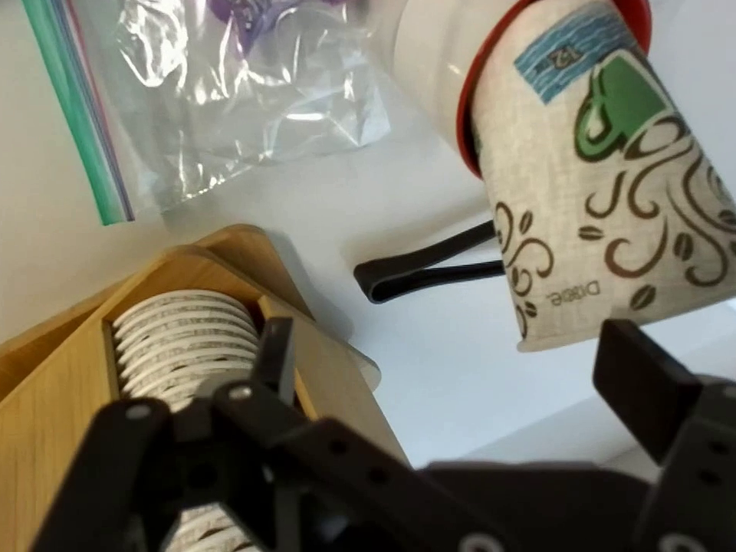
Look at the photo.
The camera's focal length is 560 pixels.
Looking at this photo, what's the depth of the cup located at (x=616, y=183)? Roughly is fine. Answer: 18 cm
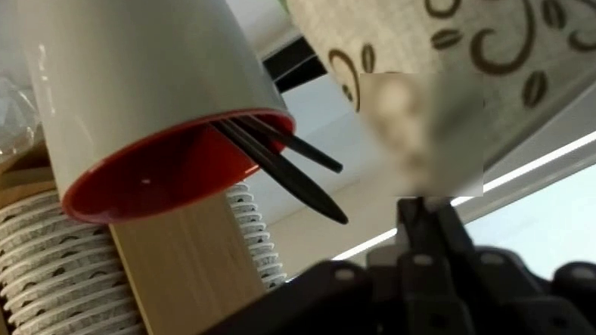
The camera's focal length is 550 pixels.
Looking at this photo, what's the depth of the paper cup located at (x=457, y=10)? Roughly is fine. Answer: 13 cm
